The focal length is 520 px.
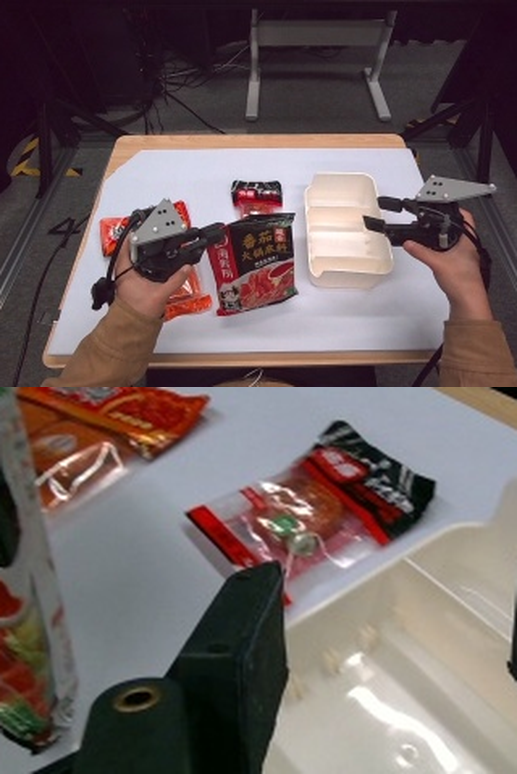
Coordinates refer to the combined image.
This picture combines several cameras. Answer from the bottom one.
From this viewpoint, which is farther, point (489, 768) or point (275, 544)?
point (275, 544)

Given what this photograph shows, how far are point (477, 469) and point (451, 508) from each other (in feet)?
0.183

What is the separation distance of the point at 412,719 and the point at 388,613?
60 mm

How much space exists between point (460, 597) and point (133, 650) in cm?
19.4

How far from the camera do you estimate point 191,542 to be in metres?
0.377

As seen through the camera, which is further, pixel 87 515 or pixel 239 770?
pixel 87 515

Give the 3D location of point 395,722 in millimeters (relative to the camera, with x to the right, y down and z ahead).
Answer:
(70, 73, 262)

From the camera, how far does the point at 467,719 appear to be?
25.5 cm

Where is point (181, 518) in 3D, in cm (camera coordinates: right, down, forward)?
(-5.4, -4.6, 39.6)

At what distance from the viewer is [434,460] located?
0.409m

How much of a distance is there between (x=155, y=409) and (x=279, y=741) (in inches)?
13.25

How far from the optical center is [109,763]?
0.059m

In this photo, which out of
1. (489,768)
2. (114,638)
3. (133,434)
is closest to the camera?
(489,768)

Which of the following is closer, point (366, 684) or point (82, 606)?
point (366, 684)

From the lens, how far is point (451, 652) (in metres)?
0.263

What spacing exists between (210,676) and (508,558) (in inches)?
9.80

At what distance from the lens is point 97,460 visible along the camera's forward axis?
43.4 centimetres

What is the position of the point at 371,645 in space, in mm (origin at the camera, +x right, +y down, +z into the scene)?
(64, 37, 289)

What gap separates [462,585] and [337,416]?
22.9 cm

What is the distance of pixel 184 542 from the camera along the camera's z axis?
0.378 m

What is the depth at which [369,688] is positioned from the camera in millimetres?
277

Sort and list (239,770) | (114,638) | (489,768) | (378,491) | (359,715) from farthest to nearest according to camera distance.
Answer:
(378,491)
(114,638)
(359,715)
(489,768)
(239,770)

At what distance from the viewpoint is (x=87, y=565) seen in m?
0.373
